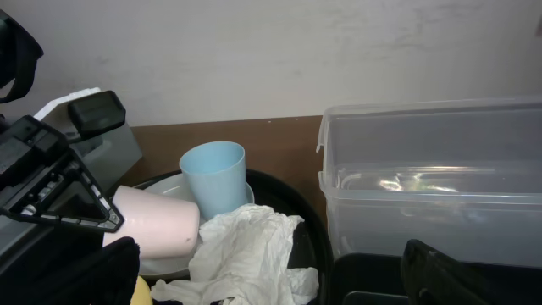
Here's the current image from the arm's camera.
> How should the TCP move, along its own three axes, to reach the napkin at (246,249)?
Left 2.0 centimetres / down 10.4 centimetres / forward 10.9 centimetres
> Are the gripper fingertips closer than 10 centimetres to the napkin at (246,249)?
Nope
